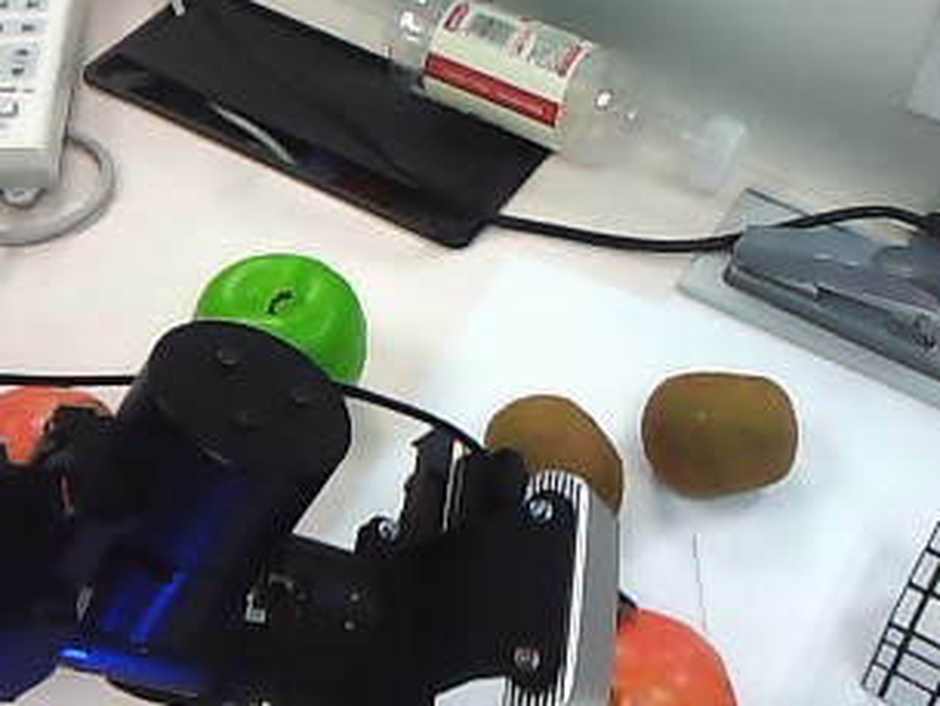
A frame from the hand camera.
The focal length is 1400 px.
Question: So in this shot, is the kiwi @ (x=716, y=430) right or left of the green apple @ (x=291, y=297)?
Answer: right

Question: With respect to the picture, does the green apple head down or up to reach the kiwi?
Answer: down

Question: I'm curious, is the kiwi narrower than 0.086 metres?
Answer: Yes.

